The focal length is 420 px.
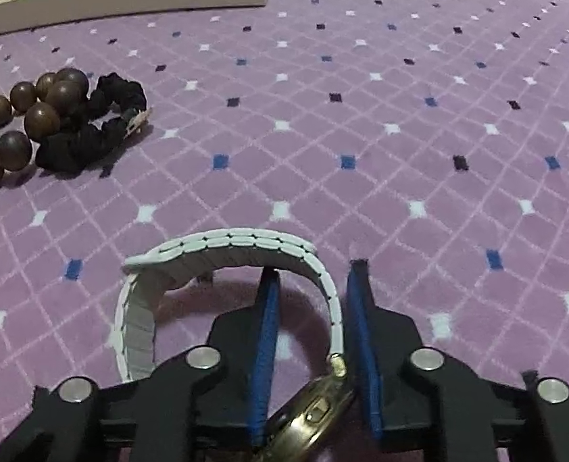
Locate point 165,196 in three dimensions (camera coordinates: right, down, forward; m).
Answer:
(-0.047, -0.013, 0.162)

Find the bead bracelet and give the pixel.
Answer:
[19,126]

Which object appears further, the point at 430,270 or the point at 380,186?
the point at 380,186

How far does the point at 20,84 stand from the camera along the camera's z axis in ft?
0.70

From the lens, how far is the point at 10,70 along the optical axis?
0.26 metres

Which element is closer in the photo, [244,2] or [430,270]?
[430,270]

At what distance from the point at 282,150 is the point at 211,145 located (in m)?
0.03

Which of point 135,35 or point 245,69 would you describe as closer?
point 245,69

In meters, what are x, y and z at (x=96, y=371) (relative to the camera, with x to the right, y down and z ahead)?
(-0.060, 0.046, 0.119)

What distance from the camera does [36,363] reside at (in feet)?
0.39

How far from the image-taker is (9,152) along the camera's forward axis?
163mm

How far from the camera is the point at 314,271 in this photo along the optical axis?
0.11m

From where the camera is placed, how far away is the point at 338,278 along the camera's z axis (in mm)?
139

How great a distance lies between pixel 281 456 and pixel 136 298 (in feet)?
0.20

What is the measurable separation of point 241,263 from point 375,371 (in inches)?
2.14

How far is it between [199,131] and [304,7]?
6.88 inches

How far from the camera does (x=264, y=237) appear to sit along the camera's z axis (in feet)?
0.38

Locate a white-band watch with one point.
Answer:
[228, 261]

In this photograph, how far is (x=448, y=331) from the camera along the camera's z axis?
125mm
